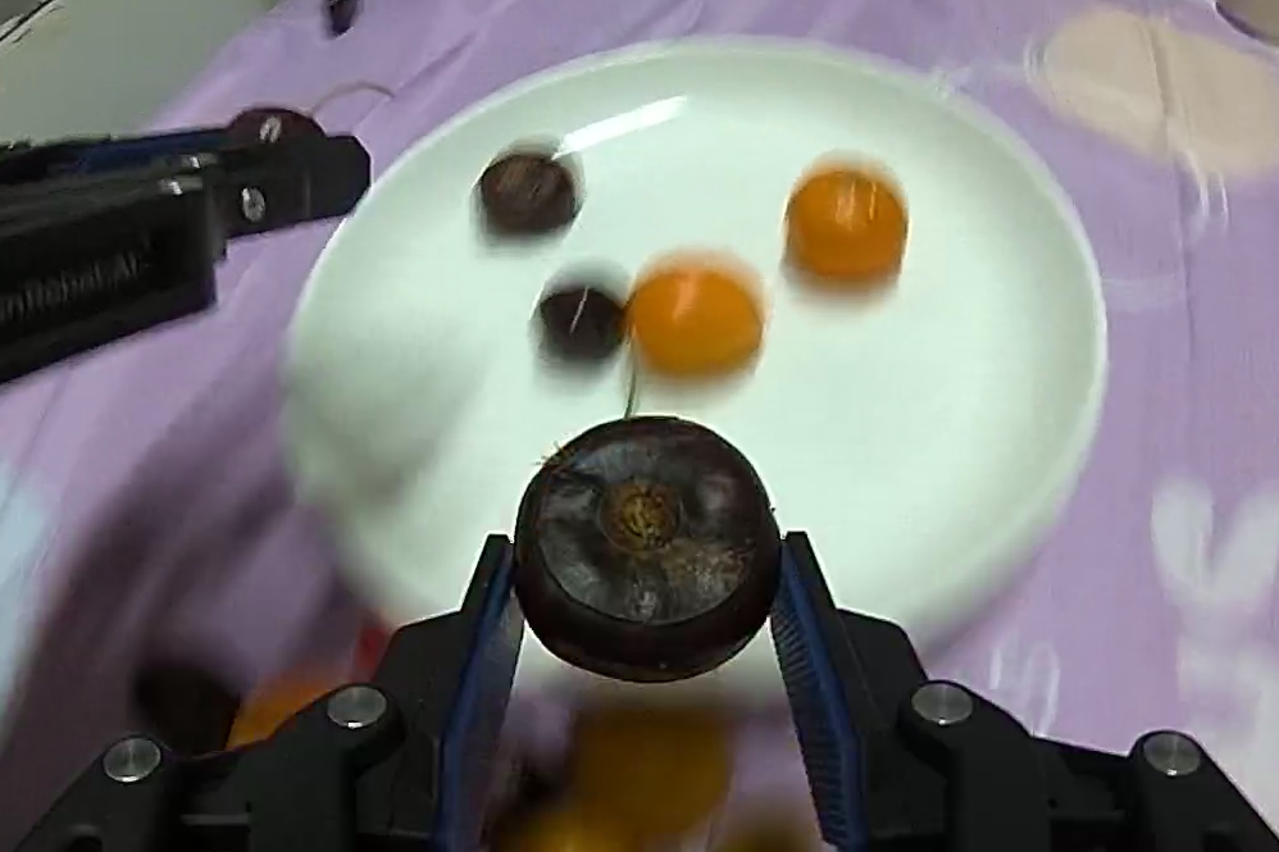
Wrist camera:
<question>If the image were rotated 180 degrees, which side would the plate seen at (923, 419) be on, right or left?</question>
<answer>Left.</answer>
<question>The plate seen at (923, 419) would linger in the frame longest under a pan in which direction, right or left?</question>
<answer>Right.</answer>
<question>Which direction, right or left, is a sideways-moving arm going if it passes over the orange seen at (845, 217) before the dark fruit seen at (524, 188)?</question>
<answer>Left.</answer>
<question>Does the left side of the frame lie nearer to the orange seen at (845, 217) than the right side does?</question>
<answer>No.</answer>
